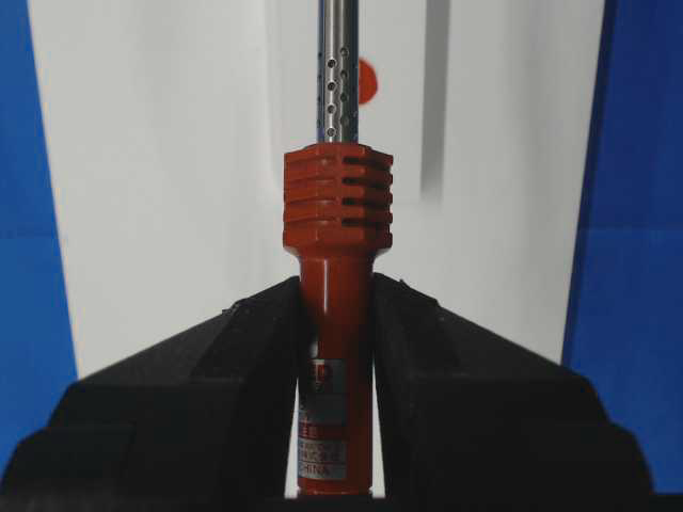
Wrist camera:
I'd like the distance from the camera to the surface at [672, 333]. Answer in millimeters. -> 334 mm.
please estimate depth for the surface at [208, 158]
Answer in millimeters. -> 292 mm.
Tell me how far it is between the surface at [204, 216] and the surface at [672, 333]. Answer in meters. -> 0.228 m.
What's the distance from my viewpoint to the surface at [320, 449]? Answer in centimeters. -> 14.7 cm.
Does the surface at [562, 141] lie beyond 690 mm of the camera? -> Nope.
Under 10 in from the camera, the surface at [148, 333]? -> Nope.
